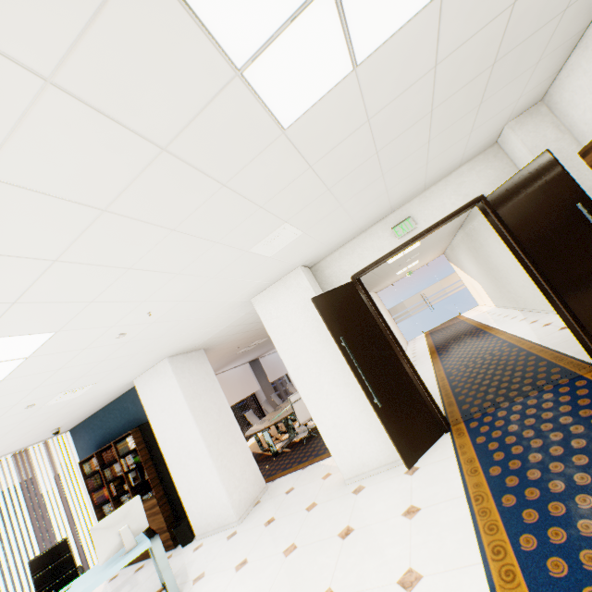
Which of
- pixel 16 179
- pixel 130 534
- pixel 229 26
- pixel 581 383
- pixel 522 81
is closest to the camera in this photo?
pixel 229 26

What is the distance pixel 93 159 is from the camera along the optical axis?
1341mm

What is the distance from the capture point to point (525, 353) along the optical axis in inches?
204

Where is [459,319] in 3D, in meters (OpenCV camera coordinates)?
(7.30, 1.05, 13.23)

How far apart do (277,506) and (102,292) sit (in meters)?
4.25

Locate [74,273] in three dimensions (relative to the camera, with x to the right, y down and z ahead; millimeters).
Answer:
(-1484, -152, 1983)

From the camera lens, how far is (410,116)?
2.30 metres

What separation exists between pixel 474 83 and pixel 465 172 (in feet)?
6.01

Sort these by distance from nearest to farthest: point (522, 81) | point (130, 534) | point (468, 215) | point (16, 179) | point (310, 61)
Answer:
1. point (16, 179)
2. point (310, 61)
3. point (522, 81)
4. point (130, 534)
5. point (468, 215)

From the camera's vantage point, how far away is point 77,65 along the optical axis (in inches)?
39.8

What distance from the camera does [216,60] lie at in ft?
4.01

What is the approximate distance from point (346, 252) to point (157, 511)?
5.70m

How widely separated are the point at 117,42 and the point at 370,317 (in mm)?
3933

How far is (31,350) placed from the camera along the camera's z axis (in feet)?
8.64

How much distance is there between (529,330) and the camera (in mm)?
6359

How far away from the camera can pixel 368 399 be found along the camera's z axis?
12.5 ft

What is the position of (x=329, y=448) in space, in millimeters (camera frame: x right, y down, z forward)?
(483, 2175, 4230)

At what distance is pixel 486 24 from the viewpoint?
71.7 inches

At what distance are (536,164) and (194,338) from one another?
5.26 metres

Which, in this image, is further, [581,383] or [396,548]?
[581,383]

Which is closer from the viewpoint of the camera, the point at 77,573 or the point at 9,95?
the point at 9,95

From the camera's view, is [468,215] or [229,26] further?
[468,215]

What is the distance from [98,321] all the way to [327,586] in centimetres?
312
